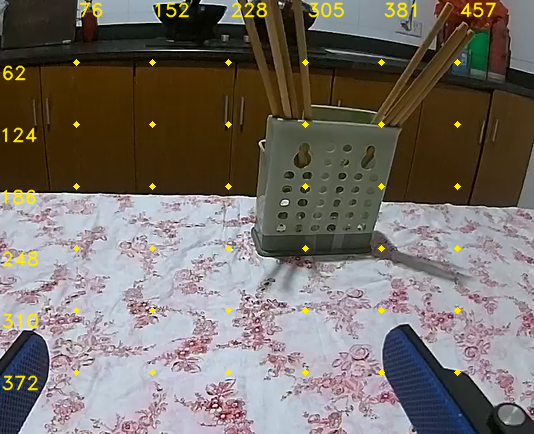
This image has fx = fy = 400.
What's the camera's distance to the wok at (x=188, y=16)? roughly 58.7 in
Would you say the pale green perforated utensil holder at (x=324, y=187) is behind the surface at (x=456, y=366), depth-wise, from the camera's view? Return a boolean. true
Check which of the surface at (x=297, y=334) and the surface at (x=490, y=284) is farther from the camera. the surface at (x=490, y=284)
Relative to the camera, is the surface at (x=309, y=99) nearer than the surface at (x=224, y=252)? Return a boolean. true
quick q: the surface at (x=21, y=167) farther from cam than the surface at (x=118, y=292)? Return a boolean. true
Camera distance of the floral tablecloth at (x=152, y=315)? roughly 12.5 in
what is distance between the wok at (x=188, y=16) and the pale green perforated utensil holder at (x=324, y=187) roughly 54.8 in
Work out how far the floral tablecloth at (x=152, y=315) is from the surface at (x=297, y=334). roughly 4.7 in
